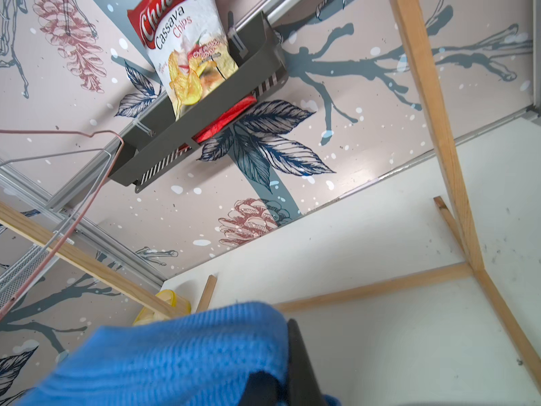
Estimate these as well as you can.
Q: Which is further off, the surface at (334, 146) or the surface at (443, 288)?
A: surface at (334, 146)
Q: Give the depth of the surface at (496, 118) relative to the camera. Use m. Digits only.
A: 0.490
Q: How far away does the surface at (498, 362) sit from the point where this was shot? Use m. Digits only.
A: 0.252
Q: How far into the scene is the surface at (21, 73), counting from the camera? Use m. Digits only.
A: 0.529
